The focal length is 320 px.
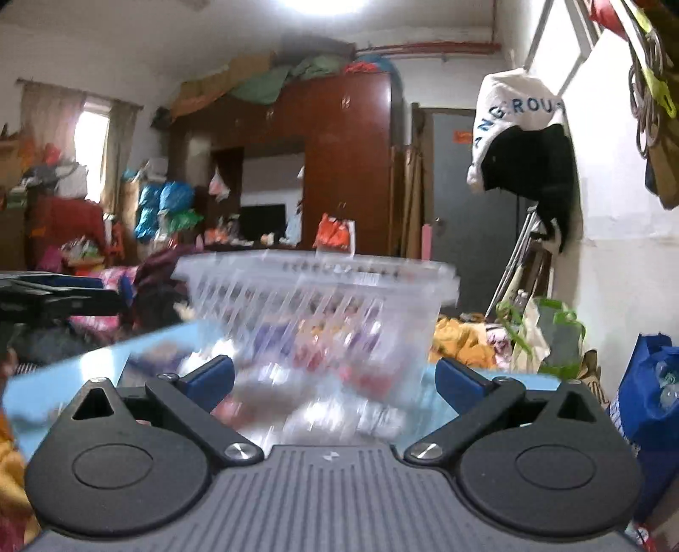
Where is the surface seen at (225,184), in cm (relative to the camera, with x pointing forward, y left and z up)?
(327.9, 124.0, 110.3)

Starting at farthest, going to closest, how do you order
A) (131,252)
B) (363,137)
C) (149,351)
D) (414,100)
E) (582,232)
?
(131,252) → (414,100) → (363,137) → (582,232) → (149,351)

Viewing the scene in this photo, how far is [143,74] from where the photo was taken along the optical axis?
2.881m

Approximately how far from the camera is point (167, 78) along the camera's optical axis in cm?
323.1

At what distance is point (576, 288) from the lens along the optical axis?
1003 mm

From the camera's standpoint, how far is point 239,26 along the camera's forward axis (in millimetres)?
2472

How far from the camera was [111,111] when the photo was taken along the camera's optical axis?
2689 mm

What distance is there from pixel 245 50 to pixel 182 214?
2.140m

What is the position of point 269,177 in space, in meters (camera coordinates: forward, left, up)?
(3.324, 0.743, 1.171)

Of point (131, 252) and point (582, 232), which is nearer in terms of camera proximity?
point (582, 232)

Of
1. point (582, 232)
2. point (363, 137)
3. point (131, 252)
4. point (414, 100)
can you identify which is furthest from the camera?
point (131, 252)

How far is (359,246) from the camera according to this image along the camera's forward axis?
2593 millimetres

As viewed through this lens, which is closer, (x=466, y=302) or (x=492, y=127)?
(x=492, y=127)

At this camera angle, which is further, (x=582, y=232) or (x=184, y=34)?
(x=184, y=34)

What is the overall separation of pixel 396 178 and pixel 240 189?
1897 millimetres

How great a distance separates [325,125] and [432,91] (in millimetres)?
1177

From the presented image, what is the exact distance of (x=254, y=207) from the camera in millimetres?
3232

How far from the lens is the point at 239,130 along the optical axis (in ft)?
9.418

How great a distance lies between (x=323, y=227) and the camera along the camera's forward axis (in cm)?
261.7

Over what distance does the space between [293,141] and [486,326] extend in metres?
2.417

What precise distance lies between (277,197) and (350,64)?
1.600 meters

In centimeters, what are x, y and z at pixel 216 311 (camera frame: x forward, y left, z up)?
(30.4, 12.1, -2.9)

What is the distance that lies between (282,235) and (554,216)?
2.507m
